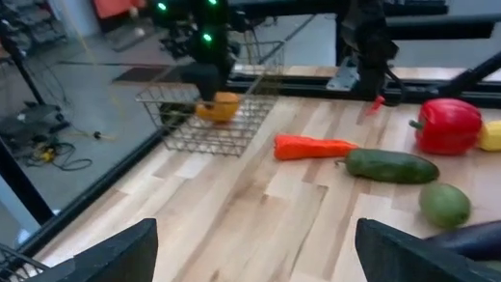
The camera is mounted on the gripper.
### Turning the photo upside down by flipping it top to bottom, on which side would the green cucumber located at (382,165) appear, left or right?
Right.

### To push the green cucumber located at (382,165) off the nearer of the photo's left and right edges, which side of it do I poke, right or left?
Left.

